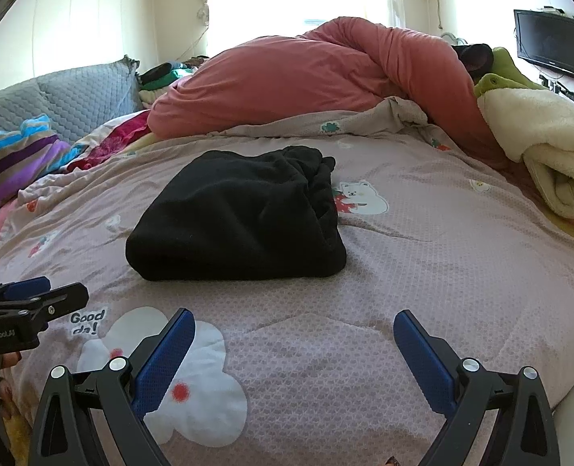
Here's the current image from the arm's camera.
the depth at the spot at pixel (x=205, y=400)?
Answer: 115 mm
If you measured from the camera, would the spot at pixel (x=283, y=56) or the spot at pixel (x=257, y=161) be closer?
Answer: The spot at pixel (x=257, y=161)
Please tell me whether the spot at pixel (x=292, y=45) or the spot at pixel (x=258, y=213) is farther from the camera.
Answer: The spot at pixel (x=292, y=45)
How far back from the lens is the spot at pixel (x=90, y=329)?
Answer: 157 mm
